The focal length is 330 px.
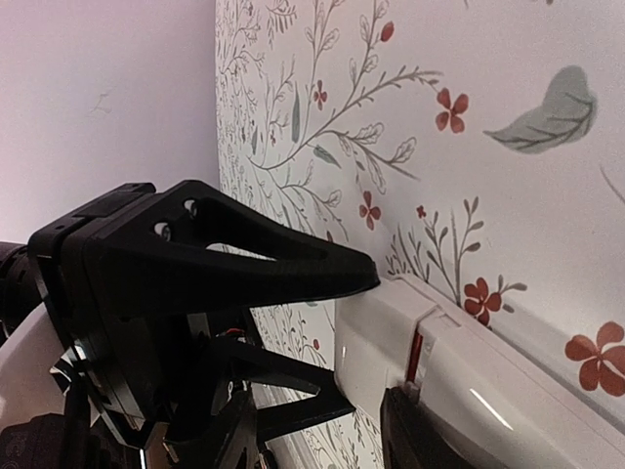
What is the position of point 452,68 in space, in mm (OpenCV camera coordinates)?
(35, -42, 73)

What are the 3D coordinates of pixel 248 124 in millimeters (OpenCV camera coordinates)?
(-61, -101, 296)

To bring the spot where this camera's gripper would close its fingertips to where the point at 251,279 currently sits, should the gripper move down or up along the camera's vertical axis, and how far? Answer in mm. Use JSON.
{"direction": "up", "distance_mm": 41}

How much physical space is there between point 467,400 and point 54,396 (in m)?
0.120

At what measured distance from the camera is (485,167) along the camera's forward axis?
0.232ft

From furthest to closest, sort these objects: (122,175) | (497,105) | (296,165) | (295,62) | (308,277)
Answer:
(122,175) → (296,165) → (295,62) → (308,277) → (497,105)

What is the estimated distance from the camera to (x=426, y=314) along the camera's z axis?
83 millimetres

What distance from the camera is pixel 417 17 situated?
7.9cm

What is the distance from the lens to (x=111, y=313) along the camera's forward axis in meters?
0.077

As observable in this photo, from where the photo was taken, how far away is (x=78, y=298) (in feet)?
0.247

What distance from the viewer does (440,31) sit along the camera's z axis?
0.073 meters

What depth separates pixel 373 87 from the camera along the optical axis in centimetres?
10.7

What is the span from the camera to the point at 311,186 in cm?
17.6

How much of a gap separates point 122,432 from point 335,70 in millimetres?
174

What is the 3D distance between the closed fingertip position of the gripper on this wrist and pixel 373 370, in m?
0.021

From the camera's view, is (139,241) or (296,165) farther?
(296,165)

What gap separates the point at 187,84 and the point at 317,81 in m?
0.458

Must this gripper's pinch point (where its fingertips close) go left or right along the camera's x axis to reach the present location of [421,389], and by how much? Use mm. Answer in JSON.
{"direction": "right", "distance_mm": 27}

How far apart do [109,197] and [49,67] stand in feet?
1.811

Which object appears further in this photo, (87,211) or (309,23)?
(309,23)

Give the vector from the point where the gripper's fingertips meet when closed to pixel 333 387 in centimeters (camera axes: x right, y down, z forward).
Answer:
(0.7, 1.0, 3.4)

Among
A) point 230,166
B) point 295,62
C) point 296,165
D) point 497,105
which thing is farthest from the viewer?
point 230,166

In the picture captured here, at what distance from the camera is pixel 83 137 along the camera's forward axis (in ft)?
1.577

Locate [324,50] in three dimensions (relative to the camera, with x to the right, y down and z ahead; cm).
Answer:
(0.5, -8.2, 13.4)

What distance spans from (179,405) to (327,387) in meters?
0.061

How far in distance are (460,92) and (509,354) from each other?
0.064 m

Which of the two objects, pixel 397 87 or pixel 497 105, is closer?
pixel 497 105
